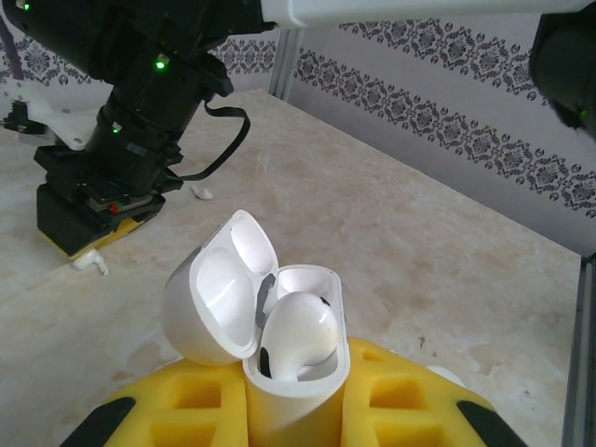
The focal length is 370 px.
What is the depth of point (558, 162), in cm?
61.4
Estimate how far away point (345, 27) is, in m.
0.762
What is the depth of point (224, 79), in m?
0.254
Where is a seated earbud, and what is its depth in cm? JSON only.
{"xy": [298, 336], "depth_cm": 7.0}
